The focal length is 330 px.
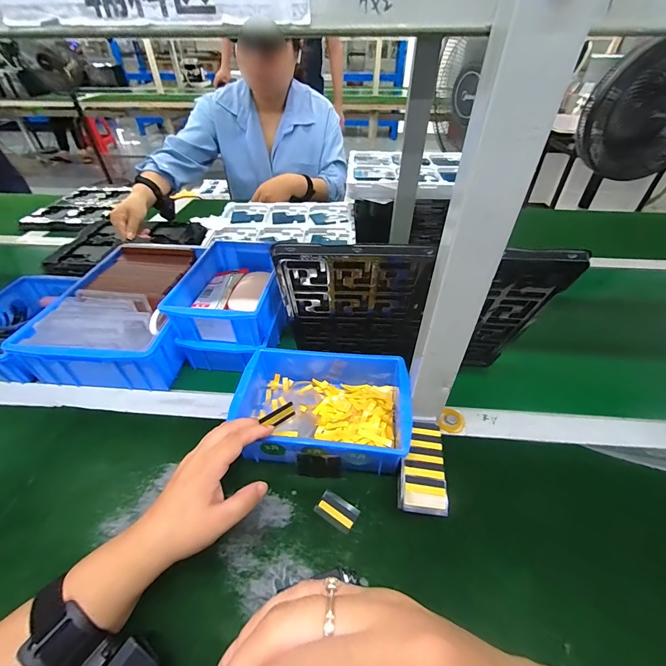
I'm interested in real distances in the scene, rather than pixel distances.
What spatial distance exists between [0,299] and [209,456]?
549 millimetres

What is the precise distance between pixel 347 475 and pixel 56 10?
1.455 feet

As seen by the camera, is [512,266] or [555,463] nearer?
[512,266]

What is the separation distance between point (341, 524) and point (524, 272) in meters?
0.313

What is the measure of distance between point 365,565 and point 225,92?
116.1 cm

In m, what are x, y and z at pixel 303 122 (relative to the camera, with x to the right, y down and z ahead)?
(-0.086, -0.617, 0.966)

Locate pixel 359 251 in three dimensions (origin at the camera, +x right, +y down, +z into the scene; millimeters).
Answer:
(25, -75, 306)

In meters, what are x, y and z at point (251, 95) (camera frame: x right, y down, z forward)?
(-0.235, -0.683, 0.947)

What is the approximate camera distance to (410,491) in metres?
0.333

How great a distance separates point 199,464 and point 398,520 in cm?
20.6

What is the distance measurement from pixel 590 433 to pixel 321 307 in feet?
1.226

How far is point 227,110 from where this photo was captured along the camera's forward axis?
945 millimetres

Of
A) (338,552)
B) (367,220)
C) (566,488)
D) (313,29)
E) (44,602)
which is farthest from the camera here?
(367,220)

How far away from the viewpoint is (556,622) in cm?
27.4

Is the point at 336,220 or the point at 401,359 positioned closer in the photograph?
the point at 401,359

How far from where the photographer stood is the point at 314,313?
40.8 centimetres

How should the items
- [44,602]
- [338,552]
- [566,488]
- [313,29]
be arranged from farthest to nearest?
1. [566,488]
2. [338,552]
3. [44,602]
4. [313,29]

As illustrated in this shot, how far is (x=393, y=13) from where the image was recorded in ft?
0.649

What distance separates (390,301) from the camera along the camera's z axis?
377 millimetres

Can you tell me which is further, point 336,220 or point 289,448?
point 336,220

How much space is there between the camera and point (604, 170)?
1.019m

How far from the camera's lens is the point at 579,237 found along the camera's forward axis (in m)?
1.127

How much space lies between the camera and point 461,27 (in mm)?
201
